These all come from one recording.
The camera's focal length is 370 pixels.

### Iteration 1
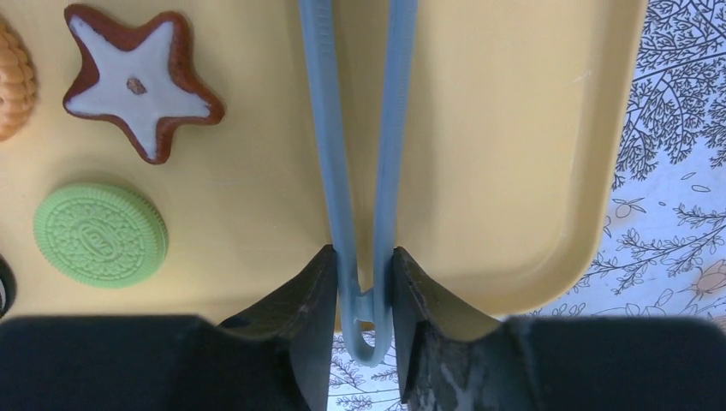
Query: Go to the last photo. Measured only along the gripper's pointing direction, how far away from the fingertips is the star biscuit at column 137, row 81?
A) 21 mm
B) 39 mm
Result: A)

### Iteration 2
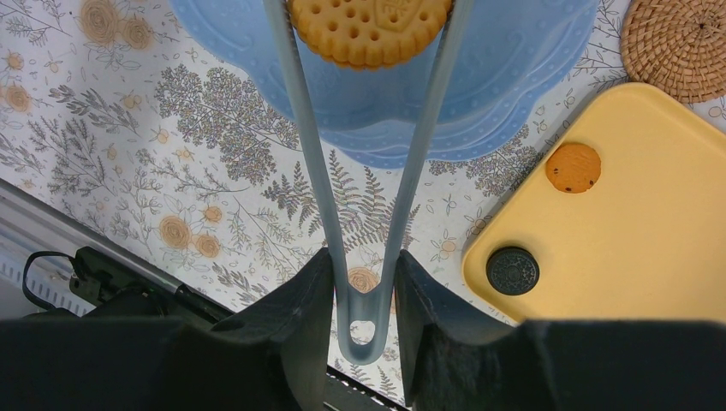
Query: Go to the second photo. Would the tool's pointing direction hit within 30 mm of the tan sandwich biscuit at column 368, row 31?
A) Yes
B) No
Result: B)
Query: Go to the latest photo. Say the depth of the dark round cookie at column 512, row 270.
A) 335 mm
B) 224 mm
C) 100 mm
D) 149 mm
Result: A)
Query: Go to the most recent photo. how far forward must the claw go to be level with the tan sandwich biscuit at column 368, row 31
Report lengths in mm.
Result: 18 mm
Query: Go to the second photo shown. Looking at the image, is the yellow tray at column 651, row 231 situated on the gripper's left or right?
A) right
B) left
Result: A)
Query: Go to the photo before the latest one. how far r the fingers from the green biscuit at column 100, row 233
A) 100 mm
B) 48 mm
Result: A)
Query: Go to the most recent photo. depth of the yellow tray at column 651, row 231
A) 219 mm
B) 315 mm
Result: B)
